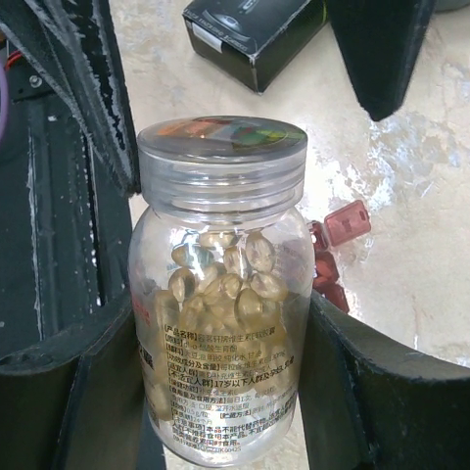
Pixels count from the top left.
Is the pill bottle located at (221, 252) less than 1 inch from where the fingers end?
no
